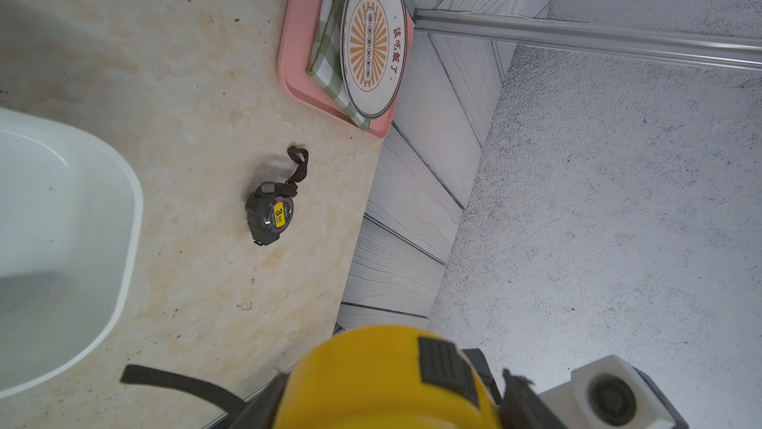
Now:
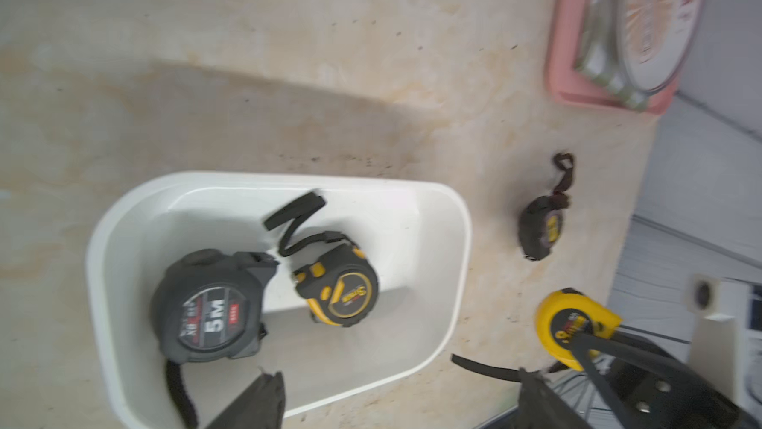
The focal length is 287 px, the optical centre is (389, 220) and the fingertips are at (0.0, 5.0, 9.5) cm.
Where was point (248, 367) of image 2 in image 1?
out of view
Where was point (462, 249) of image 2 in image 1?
[131, 225]
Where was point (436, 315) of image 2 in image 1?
[95, 310]
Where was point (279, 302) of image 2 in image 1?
out of view
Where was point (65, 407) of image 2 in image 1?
out of view
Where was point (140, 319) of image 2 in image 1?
out of view
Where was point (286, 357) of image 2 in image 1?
out of view
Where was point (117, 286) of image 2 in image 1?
out of view
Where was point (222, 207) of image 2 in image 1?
out of view
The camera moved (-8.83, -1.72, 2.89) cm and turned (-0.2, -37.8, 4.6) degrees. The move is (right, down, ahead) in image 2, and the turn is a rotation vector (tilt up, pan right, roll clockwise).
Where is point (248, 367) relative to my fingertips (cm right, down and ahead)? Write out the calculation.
Same point in image 1: out of view, so can't triangulate
Depth: about 23.1 cm
Right of the camera: about -11.4 cm
Down from the camera: about 11.1 cm
From the fingertips = (right, down, depth) - fingertips = (-11.4, 11.1, 23.1) - (0.0, 5.0, 9.5) = (-11.4, 6.1, 13.6) cm
If I closed now, would that point be between the fingertips? no
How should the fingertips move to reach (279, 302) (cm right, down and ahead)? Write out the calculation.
Same point in image 1: out of view, so can't triangulate
Depth: about 25.0 cm
Right of the camera: about -9.6 cm
Down from the camera: about 6.7 cm
From the fingertips = (right, down, depth) - fingertips = (-9.6, 6.7, 25.0) - (0.0, 5.0, 9.5) = (-9.6, 1.7, 15.5) cm
If I closed now, would that point be between the fingertips? no
